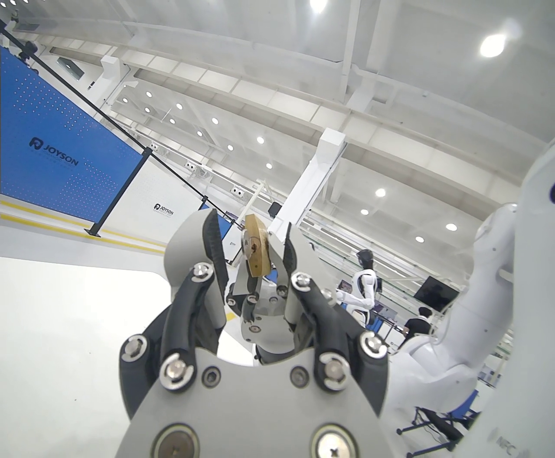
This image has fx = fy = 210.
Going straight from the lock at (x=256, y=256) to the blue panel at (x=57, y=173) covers 2.33 metres.
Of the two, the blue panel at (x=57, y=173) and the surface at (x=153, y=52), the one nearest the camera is the blue panel at (x=57, y=173).
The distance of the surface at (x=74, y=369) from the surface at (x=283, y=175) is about 7.35 metres.
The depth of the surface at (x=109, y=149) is 1.89 metres.
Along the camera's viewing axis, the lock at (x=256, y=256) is 0.16 metres out.
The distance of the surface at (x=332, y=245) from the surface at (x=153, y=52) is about 8.56 metres.
